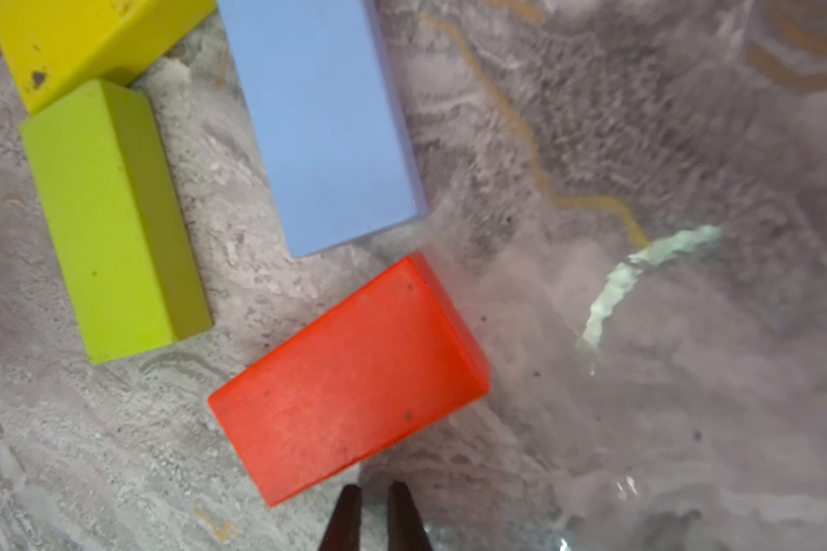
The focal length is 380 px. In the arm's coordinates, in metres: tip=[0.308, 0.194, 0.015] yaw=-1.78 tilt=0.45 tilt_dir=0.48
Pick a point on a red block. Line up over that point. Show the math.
Red block: pixel (383, 367)
Where the gripper would land: (378, 495)
Error right in the picture ≈ 0.005 m
Error up in the picture ≈ 0.038 m
Picture right, in the arm's axes = (cos(yaw), sin(yaw)) = (cos(-1.78), sin(-1.78)) = (-0.208, -0.978)
Picture up, in the arm's axes = (-sin(yaw), cos(yaw)) = (0.978, -0.208)
Move = error right × picture right + error up × picture up = 0.005 × (-0.208, -0.978) + 0.038 × (0.978, -0.208) = (0.036, -0.013) m
New position = tip + move = (0.308, 0.194) + (0.036, -0.013) = (0.344, 0.181) m
Length of the move = √(0.036² + (-0.013)²) = 0.038 m
Already lined up (within 0.02 m)? 0.038 ≥ 0.02, so no
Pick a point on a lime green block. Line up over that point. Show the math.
Lime green block: pixel (95, 155)
Where the gripper would land: (378, 495)
Error right in the picture ≈ -0.065 m
Error up in the picture ≈ 0.080 m
Picture right, in the arm's axes = (cos(yaw), sin(yaw)) = (cos(-1.78), sin(-1.78)) = (-0.208, -0.978)
Picture up, in the arm's axes = (-sin(yaw), cos(yaw)) = (0.978, -0.208)
Move = error right × picture right + error up × picture up = -0.065 × (-0.208, -0.978) + 0.080 × (0.978, -0.208) = (0.092, 0.047) m
New position = tip + move = (0.308, 0.194) + (0.092, 0.047) = (0.400, 0.241) m
Length of the move = √(0.092² + 0.047²) = 0.103 m
Already lined up (within 0.02 m)? 0.103 ≥ 0.02, so no
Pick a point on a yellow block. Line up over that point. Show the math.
Yellow block: pixel (84, 15)
Where the gripper would land: (378, 495)
Error right in the picture ≈ -0.065 m
Error up in the picture ≈ 0.109 m
Picture right, in the arm's axes = (cos(yaw), sin(yaw)) = (cos(-1.78), sin(-1.78)) = (-0.208, -0.978)
Picture up, in the arm's axes = (-sin(yaw), cos(yaw)) = (0.978, -0.208)
Move = error right × picture right + error up × picture up = -0.065 × (-0.208, -0.978) + 0.109 × (0.978, -0.208) = (0.120, 0.041) m
New position = tip + move = (0.308, 0.194) + (0.120, 0.041) = (0.428, 0.235) m
Length of the move = √(0.120² + 0.041²) = 0.127 m
Already lined up (within 0.02 m)? 0.127 ≥ 0.02, so no
